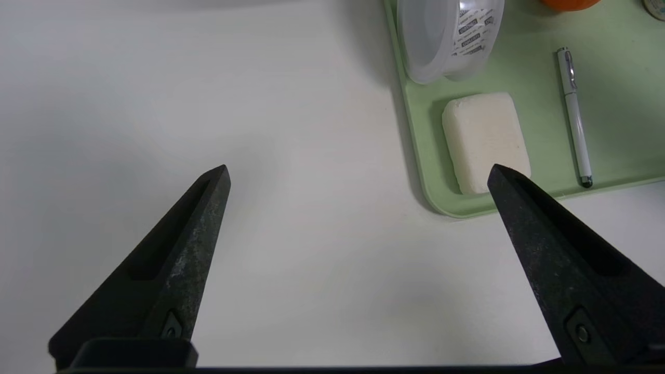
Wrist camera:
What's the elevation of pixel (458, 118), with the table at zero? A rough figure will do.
It's 1 in up.
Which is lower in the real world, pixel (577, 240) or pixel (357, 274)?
Pixel (357, 274) is lower.
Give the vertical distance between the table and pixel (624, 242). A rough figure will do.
It's 0 in up.
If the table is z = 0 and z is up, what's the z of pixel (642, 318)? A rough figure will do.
Its height is 9 in.
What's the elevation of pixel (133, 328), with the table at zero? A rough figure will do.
Its height is 9 in.
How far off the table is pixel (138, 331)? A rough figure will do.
It's 9 in up.
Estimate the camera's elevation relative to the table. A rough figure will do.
The camera is at 12 in.
